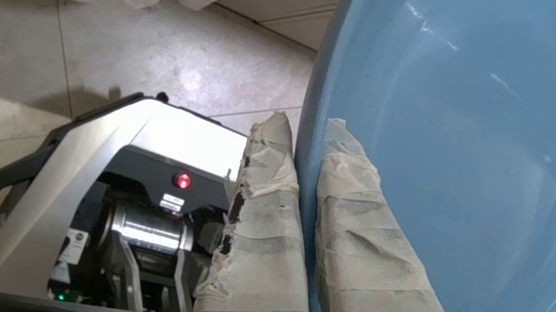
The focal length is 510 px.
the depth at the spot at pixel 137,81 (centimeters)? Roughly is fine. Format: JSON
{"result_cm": 106}

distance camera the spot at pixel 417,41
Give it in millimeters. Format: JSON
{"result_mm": 160}

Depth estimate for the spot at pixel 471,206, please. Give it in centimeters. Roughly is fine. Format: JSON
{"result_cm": 18}

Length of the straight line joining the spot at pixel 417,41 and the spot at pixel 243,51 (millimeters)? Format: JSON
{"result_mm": 1032}

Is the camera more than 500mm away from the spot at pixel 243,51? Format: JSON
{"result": true}

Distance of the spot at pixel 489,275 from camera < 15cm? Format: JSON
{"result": false}

